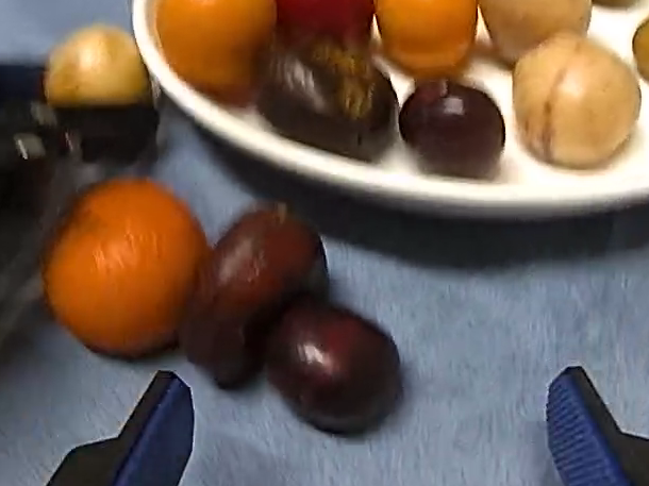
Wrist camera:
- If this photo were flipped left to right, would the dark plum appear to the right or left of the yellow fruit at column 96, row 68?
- Left.
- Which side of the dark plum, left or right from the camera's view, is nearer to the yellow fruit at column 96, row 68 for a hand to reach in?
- Left.
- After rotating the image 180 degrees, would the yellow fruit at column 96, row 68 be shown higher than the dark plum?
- No.
